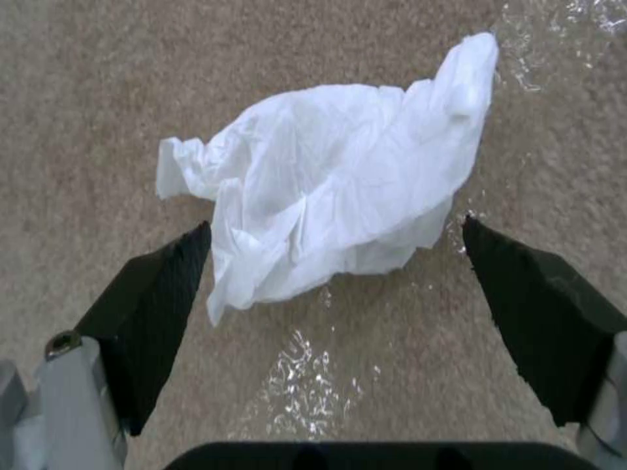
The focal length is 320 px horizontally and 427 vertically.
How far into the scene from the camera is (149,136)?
0.159 meters

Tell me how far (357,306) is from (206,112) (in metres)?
0.103

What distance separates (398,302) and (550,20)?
113 mm

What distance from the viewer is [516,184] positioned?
0.458 ft

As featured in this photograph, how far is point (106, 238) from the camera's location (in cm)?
16.5

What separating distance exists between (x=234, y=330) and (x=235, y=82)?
9.2 centimetres

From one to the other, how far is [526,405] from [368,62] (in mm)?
139

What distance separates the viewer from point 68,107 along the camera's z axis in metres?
0.165

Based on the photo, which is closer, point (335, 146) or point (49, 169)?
point (335, 146)

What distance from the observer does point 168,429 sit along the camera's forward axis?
165mm

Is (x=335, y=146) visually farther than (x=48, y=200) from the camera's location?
No

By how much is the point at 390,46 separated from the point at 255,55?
0.208ft

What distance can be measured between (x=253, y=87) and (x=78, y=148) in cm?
9.8

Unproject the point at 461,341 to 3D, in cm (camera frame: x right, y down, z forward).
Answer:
(6.8, 3.7, 14.5)

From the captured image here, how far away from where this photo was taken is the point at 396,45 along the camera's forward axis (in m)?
0.143

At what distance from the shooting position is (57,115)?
0.166 m

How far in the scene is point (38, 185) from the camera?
0.169 m

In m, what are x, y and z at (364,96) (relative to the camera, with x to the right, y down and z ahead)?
(0.020, -0.040, 0.123)

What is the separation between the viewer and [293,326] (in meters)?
0.155

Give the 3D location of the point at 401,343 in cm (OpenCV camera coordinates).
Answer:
(4.2, 3.9, 14.8)
